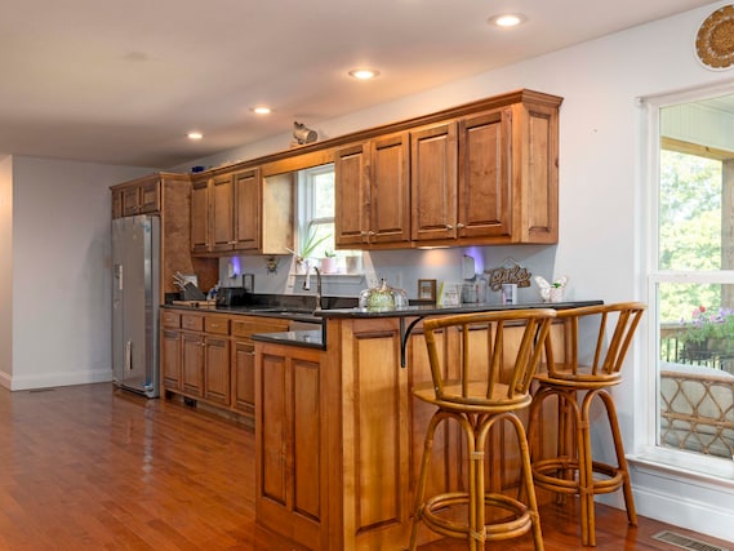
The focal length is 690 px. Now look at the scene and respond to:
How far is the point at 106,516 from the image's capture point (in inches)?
131

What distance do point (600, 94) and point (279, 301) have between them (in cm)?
349

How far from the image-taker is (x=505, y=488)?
10.9ft

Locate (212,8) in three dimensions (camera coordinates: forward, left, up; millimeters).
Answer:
(3270, 732, 1262)

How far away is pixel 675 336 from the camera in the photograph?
3.49 metres

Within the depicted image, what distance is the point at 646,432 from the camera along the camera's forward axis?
3.57 meters

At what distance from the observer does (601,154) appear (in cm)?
367

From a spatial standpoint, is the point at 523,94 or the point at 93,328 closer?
the point at 523,94

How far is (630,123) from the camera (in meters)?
3.55

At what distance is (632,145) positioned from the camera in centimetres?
354

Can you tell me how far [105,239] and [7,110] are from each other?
2.66m

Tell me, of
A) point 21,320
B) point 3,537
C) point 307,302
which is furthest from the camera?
point 21,320

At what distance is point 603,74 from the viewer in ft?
12.0

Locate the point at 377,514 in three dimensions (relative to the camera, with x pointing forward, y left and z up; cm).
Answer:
(282, -4, -97)

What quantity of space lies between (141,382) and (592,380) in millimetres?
4776

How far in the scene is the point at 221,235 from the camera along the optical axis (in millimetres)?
6362

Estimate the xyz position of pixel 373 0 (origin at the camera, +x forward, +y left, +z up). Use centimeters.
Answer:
(318, -3, 126)

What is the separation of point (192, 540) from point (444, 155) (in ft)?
7.93

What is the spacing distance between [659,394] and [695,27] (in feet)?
5.86

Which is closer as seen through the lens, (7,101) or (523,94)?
(523,94)

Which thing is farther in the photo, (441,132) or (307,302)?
(307,302)

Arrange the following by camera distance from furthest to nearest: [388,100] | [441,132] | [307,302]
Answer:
[307,302] > [388,100] > [441,132]

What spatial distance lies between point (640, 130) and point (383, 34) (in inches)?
55.4
